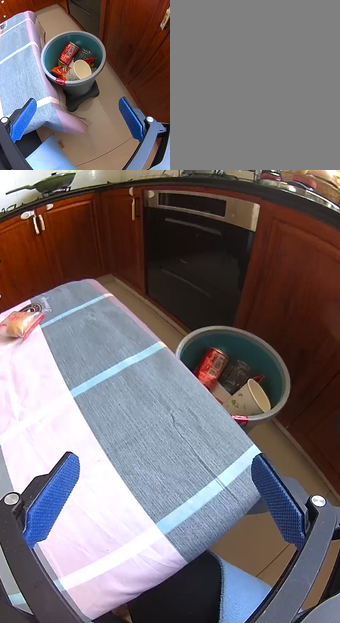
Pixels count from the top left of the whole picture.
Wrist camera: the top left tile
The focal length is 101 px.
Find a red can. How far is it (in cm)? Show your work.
Pixel: (68, 53)
Opposite edges: (62, 63), (74, 44)
Apparent size = √((74 − 62)² + (63 − 44)²) = 22 px
Physical size ≈ 9.4 cm
Depth = focal length × physical size ÷ apparent size = 101 × 9.4 ÷ 22 = 43.2 cm
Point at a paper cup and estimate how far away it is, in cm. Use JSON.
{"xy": [81, 69], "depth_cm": 33.8}
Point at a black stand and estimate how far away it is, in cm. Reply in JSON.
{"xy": [79, 99], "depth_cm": 57.1}
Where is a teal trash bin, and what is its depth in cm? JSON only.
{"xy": [49, 50], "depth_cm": 39.4}
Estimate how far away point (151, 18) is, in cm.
23.9
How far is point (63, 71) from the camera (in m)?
0.415
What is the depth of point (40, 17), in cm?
125.8
